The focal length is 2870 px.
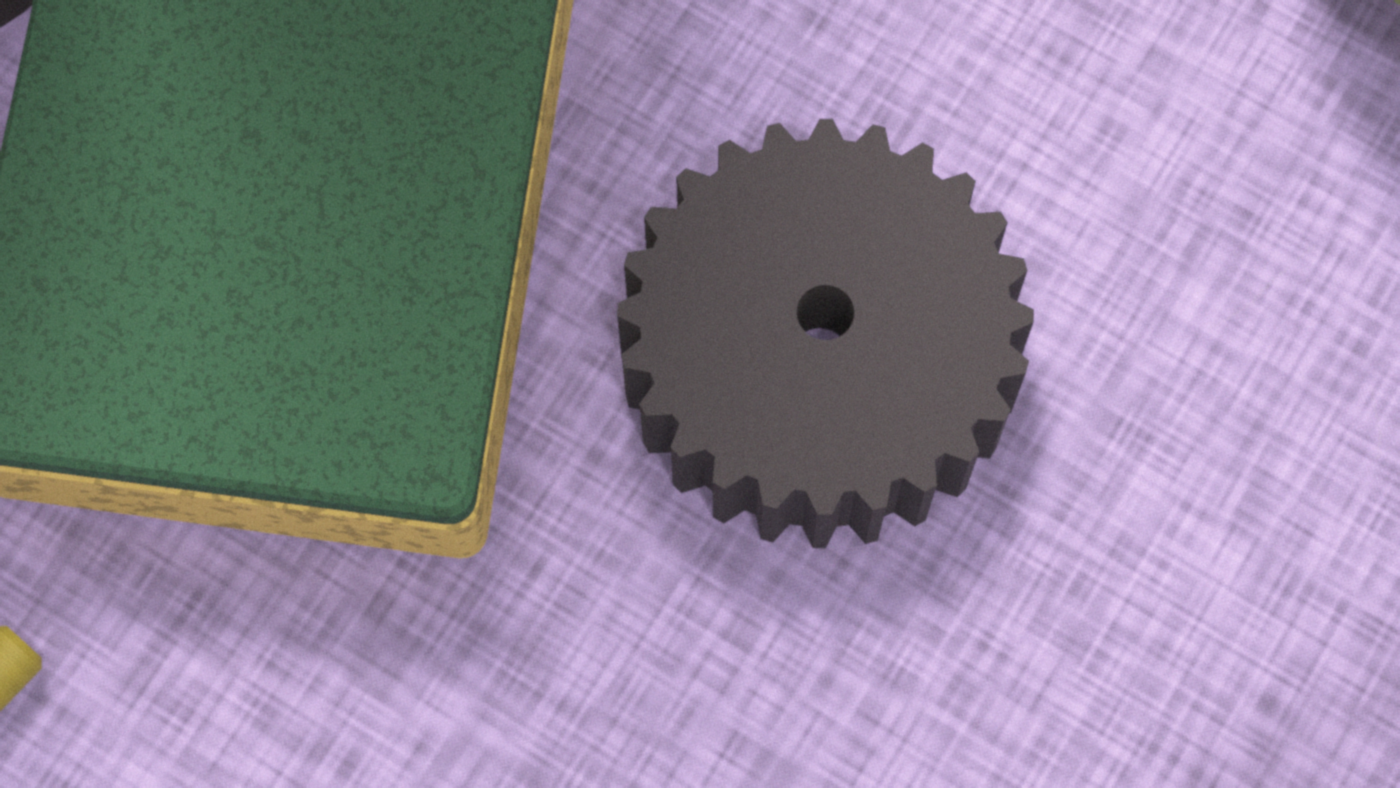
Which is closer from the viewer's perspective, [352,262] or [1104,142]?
[352,262]

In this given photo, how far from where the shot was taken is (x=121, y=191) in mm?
368

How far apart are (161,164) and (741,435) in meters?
0.082

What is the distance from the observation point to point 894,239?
1.223 feet

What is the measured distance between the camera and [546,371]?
38.7cm

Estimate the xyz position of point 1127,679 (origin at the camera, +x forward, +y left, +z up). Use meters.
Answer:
(0.375, -0.056, -0.037)

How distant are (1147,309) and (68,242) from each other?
14.4 cm

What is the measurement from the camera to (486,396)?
360mm

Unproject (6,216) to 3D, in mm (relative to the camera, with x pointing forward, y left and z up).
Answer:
(367, 89, 23)

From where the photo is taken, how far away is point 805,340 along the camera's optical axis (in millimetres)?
369

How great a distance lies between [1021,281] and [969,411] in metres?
0.020

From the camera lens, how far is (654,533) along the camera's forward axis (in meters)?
0.381

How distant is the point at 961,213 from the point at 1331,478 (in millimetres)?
62

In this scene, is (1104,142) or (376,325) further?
(1104,142)

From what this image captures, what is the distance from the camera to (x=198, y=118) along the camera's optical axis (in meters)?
0.370

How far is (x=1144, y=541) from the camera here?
38.1 centimetres

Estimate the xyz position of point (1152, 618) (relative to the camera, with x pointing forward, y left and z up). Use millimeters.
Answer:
(378, -60, -30)

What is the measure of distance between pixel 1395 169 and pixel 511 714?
5.60 inches

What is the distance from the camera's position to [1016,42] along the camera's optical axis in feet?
1.315

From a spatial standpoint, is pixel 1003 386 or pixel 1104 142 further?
pixel 1104 142

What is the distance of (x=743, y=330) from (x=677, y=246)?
1.4 centimetres
